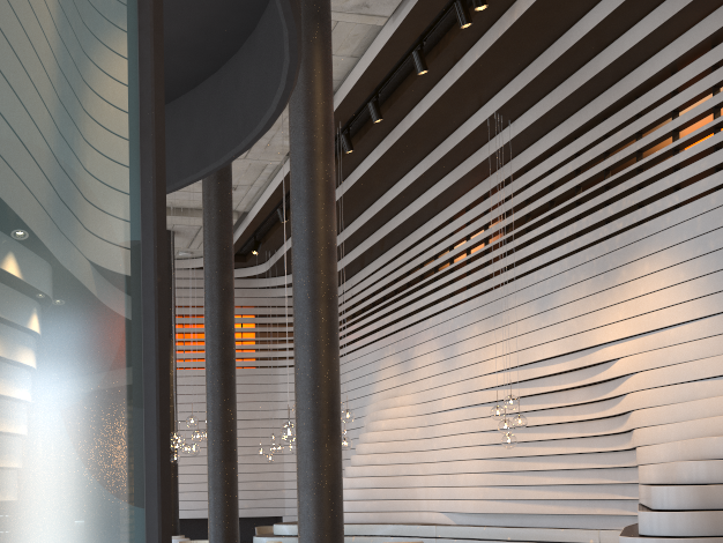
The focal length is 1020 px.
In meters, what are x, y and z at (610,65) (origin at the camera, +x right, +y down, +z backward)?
(2.35, -1.92, -10.17)

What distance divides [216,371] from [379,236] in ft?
16.6

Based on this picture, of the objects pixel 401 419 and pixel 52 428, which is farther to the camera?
pixel 401 419

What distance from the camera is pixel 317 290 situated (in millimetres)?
8249

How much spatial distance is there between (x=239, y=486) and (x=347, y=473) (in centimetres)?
479

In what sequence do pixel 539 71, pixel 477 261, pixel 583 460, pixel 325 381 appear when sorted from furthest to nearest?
pixel 477 261
pixel 583 460
pixel 539 71
pixel 325 381

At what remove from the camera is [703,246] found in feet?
29.8

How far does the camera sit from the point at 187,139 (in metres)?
3.25

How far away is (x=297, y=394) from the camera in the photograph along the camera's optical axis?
26.8 ft

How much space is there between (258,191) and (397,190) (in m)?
2.66

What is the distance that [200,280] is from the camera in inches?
820

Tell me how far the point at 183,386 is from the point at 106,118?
19.5 meters

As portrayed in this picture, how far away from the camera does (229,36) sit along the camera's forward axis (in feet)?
9.53

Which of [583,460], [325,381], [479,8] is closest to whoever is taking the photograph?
[325,381]

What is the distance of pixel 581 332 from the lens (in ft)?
36.1

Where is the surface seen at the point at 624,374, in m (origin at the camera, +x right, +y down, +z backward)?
(2.61, 1.03, -10.17)

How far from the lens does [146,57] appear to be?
4.63 feet

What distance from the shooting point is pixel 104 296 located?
4.24 ft

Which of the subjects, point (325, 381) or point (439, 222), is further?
point (439, 222)

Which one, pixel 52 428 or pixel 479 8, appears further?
pixel 479 8

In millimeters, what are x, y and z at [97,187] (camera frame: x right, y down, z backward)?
(-334, -104, -1311)

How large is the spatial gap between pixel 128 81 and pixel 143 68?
0.03 meters

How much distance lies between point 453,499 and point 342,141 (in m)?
5.33
